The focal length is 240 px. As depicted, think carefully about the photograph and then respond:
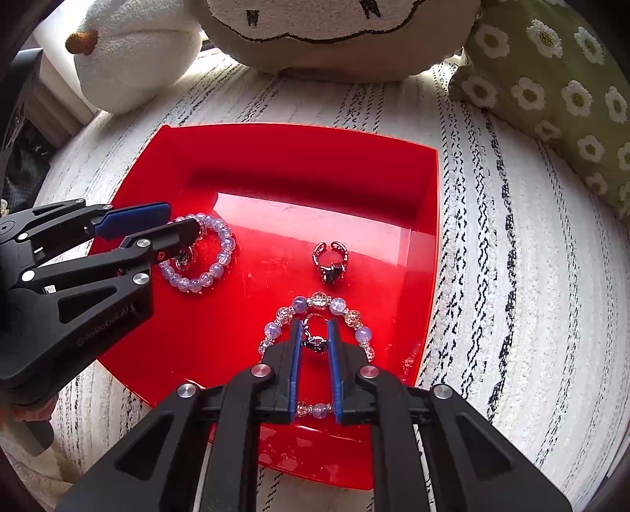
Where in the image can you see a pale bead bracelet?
[223, 255]

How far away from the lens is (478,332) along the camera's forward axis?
0.426 feet

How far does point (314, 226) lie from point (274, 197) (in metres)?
0.040

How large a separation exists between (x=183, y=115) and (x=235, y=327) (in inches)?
11.06

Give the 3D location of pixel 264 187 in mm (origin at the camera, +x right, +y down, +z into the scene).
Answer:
(-37, -57, 177)

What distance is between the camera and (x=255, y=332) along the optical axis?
143mm

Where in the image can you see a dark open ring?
(331, 262)

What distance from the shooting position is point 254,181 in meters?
0.179

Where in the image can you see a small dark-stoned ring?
[315,345]

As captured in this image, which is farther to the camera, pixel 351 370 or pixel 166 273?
pixel 166 273

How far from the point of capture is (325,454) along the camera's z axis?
0.369 ft

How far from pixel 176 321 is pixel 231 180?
119 millimetres

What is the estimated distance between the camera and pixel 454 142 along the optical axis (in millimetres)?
182

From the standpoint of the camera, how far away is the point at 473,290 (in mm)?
139

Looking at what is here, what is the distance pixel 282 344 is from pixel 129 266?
0.248 ft

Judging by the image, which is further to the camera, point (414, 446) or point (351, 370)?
point (351, 370)

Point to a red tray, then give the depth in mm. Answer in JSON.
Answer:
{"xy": [295, 146], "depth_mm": 143}

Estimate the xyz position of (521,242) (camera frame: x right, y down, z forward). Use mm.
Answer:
(171, -16, 144)

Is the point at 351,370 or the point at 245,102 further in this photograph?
the point at 245,102

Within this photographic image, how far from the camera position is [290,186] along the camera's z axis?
6.85 inches

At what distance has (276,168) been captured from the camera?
0.165 metres
